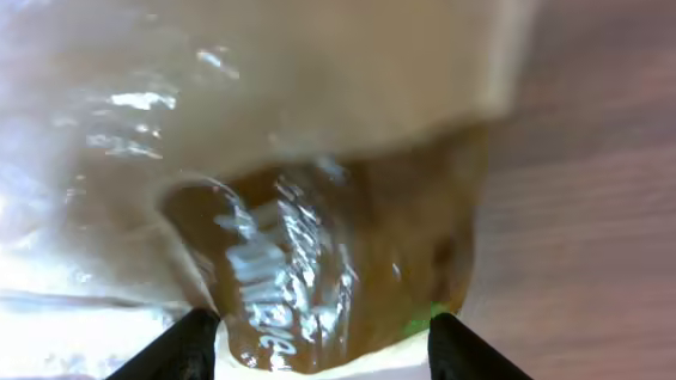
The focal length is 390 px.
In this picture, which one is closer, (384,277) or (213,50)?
(213,50)

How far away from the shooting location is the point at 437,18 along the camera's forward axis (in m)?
0.073

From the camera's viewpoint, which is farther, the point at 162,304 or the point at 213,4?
the point at 162,304

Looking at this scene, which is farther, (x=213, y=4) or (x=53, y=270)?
(x=53, y=270)

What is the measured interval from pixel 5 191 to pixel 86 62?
0.174 ft

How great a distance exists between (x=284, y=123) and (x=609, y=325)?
4.91 inches

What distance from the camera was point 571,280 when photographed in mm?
116

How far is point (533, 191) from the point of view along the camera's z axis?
0.097m

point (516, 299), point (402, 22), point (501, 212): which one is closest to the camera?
point (402, 22)

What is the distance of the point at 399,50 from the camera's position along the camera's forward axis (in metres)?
0.078

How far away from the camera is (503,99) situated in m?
0.083

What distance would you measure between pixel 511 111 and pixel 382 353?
92 mm

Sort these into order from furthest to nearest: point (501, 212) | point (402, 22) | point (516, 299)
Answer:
point (516, 299) > point (501, 212) > point (402, 22)

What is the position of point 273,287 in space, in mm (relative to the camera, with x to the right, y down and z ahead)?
(-19, 29, 115)

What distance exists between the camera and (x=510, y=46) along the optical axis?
76 mm

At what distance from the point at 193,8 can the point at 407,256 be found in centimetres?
8.2

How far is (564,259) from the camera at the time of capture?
111mm

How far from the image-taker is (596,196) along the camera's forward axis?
98mm

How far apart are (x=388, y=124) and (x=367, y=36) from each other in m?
0.022

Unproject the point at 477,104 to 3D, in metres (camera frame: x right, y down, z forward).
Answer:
(0.030, -0.018, 0.084)

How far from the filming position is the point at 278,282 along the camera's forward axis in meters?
0.115

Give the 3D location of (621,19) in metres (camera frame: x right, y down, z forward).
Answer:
(0.053, -0.032, 0.073)

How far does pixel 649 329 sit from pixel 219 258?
0.141 metres
